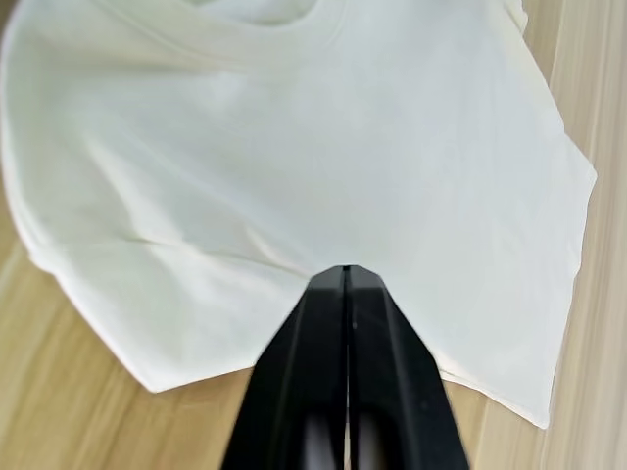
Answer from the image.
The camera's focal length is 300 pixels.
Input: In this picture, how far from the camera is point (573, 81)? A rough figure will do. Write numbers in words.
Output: three hundred ninety millimetres
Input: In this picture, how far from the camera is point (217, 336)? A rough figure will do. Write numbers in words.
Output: one hundred thirty-five millimetres
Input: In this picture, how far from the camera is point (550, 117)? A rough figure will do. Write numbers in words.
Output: three hundred fifty-four millimetres
